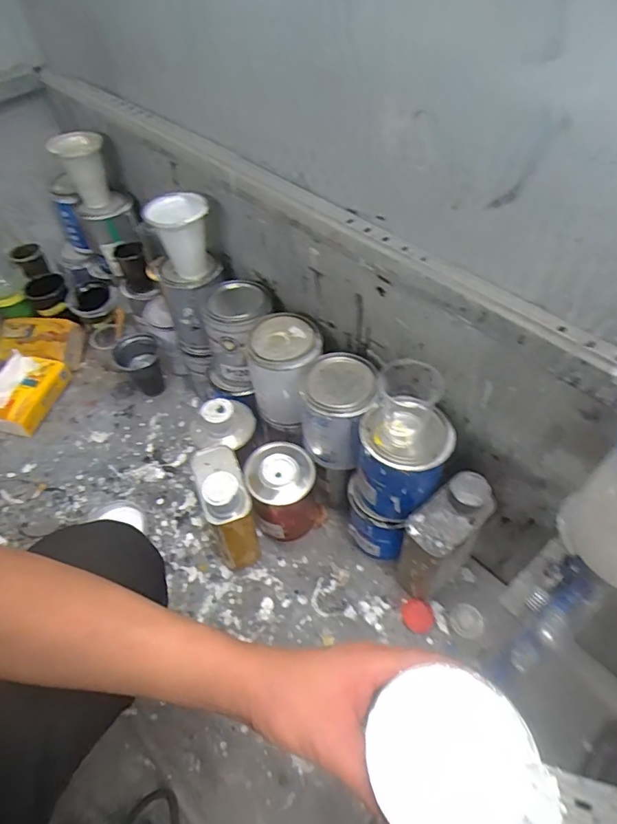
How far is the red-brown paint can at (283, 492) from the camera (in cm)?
74.8
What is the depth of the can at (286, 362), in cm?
73.9
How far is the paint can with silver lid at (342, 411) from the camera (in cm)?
68.1
